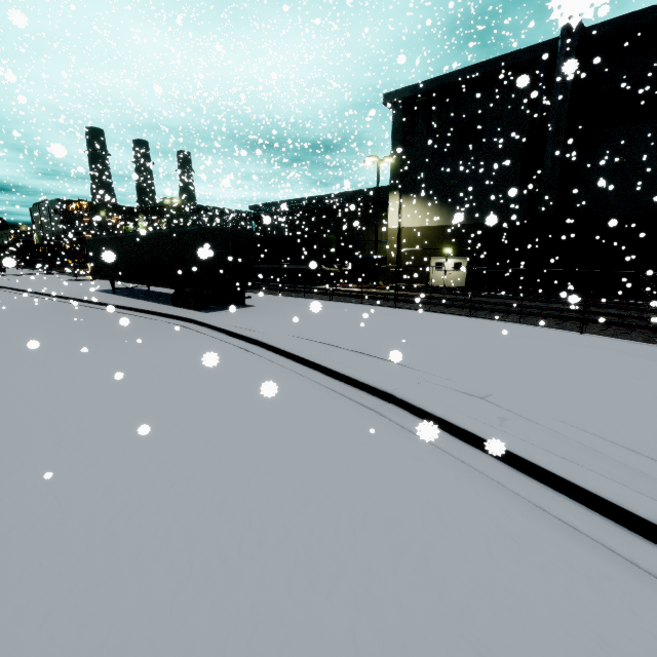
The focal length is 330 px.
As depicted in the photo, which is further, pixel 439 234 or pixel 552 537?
pixel 439 234

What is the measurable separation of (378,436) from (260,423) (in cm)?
190

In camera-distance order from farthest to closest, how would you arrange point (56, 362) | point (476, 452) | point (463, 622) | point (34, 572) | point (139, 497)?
point (56, 362), point (476, 452), point (139, 497), point (34, 572), point (463, 622)

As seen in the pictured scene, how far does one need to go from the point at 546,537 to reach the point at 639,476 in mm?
1471

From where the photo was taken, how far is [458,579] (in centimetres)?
275

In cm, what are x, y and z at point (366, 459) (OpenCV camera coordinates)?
(51, 174, 437)

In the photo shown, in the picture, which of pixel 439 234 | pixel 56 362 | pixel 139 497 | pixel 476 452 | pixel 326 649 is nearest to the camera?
pixel 326 649

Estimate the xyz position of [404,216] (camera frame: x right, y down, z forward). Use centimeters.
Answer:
(678, -996, 2911)

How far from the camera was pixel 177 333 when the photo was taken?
11797 mm

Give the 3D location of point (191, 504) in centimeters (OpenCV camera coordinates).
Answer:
(-150, 192, 359)

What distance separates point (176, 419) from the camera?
549 centimetres

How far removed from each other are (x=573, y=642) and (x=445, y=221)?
92.8 feet

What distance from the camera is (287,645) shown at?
2.30m

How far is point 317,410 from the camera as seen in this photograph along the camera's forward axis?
5.80 metres

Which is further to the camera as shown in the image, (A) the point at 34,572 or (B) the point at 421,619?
(A) the point at 34,572

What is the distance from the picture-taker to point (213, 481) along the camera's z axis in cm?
394

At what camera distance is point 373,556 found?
2.96m

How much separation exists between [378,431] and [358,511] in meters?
1.68

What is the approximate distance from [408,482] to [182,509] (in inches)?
100

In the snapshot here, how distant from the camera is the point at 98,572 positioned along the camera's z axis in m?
2.82

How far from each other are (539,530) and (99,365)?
933cm

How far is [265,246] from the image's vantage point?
2917 centimetres

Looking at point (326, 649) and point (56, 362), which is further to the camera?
point (56, 362)
